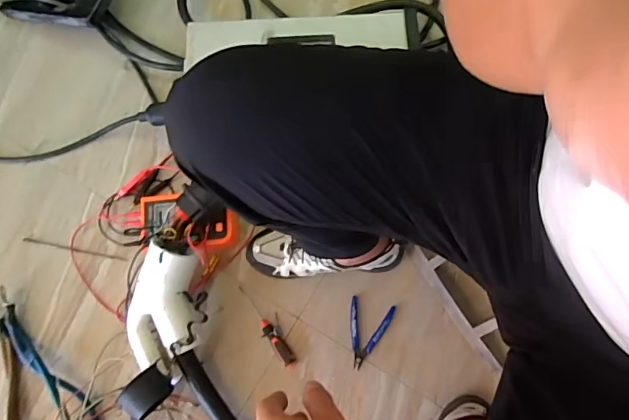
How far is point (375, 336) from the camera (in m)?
0.794
